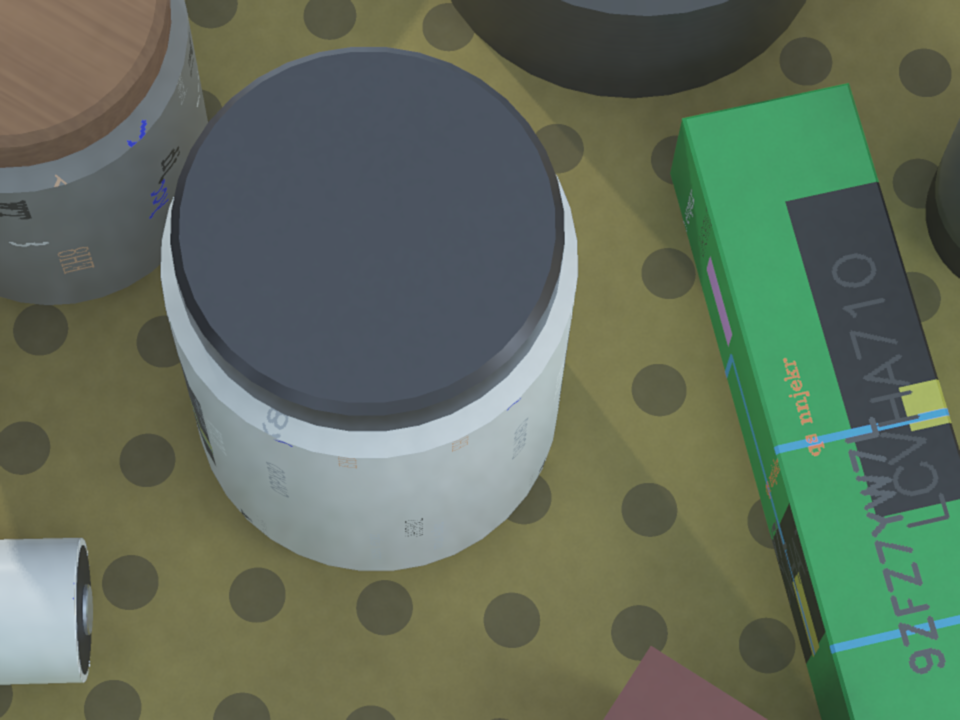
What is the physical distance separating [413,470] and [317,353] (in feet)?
0.132

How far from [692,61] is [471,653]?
154 mm

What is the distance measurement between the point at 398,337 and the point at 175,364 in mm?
136

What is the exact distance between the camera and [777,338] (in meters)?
0.647

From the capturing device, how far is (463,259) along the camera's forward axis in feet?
1.844

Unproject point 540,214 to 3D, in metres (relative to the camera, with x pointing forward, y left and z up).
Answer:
(0.565, -0.012, 0.029)

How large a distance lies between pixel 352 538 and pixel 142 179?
0.093 meters

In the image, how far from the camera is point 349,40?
2.322 feet

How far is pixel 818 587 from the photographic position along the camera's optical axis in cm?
62.8

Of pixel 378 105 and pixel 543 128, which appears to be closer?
pixel 378 105

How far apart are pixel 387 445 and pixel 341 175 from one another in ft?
0.181

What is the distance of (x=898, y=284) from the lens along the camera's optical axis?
2.137 feet

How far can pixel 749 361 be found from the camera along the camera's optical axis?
0.646 m

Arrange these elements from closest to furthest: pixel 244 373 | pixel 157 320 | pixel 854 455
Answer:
pixel 244 373
pixel 854 455
pixel 157 320

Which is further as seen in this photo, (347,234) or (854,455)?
(854,455)

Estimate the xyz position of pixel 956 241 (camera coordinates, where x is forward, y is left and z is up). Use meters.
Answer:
(0.676, -0.114, 0.028)

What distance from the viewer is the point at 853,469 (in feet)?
2.090

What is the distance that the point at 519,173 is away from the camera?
1.864ft

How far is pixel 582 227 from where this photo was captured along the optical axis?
27.29 inches

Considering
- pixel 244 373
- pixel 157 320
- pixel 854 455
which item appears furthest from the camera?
pixel 157 320

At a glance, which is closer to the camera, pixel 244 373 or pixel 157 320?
pixel 244 373

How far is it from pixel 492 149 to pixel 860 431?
0.124 metres

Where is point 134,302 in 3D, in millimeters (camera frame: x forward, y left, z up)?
(685, 84, 14)
